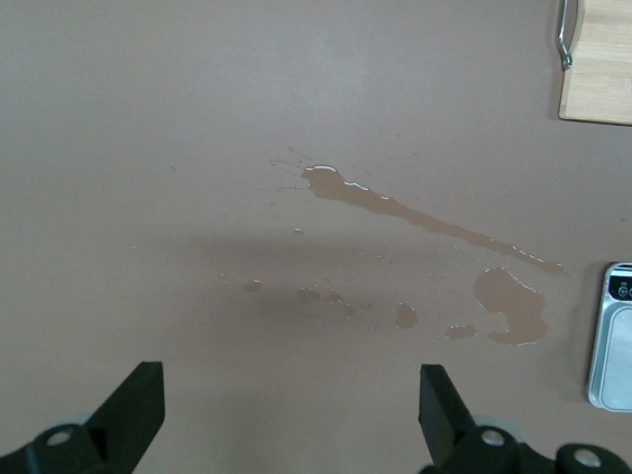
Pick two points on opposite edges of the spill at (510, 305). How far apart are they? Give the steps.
True size ≈ 6.9 cm
Edge pixels: (493, 311), (543, 295)
Size in the image = √((543 - 493)² + (311 - 295)²) = 52 px
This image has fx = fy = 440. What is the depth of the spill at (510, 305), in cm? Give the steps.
Depth = focal length × true size / size in the image = 440 × 6.9 / 52 = 58.4 cm
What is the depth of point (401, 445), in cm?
61.2
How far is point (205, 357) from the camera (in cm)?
59.2
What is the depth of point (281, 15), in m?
0.53
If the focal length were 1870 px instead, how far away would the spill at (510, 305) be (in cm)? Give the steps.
Depth = focal length × true size / size in the image = 1870 × 6.9 / 52 = 248.1 cm
